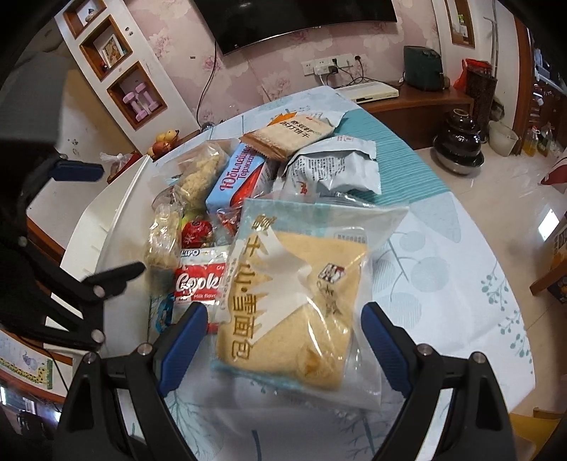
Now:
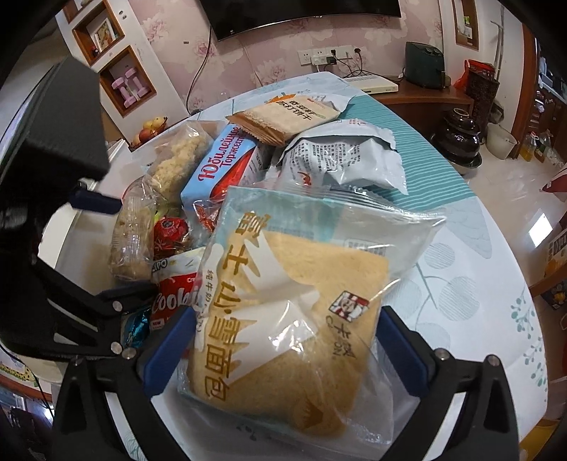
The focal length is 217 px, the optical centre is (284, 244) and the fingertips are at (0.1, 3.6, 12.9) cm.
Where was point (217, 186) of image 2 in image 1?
[235, 195]
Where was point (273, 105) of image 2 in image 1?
[277, 125]
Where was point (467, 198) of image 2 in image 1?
[439, 194]
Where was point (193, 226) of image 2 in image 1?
[216, 226]
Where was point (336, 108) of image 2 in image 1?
[331, 124]
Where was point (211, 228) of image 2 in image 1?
[232, 230]
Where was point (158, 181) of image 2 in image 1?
[187, 191]
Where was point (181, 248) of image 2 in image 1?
[207, 241]
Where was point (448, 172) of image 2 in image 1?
[425, 174]
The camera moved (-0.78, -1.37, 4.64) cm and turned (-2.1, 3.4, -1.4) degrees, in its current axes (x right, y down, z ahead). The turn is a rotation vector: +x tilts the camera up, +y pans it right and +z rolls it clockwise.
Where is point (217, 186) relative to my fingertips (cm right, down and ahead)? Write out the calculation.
In image 1: (235, 195)
Lens distortion: small
With the camera's turn undone = (235, 195) rotated by (2.1, -3.4, 1.4) degrees = (222, 184)
Parallax in x = 222 - 217 = 5 px, too small to triangulate
Depth by eye: about 15.6 cm
Right of the camera: about -5.1 cm
Down from the camera: about -4.4 cm
Offset = (right, down, depth) - fingertips = (-5.1, -4.4, 15.6) - (0.1, 3.6, 12.9) = (-5.2, -8.0, 2.7) cm
Between the fingers? no
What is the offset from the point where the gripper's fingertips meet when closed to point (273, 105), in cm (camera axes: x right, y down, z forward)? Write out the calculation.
In image 1: (277, 125)
Lens distortion: too large to triangulate
Depth by eye: about 19.4 cm
Right of the camera: about -1.2 cm
Down from the camera: about -14.6 cm
Offset = (right, down, depth) - fingertips = (-1.2, -14.6, 19.4) - (0.1, 3.6, 12.9) = (-1.3, -18.2, 6.5) cm
Between the fingers? no
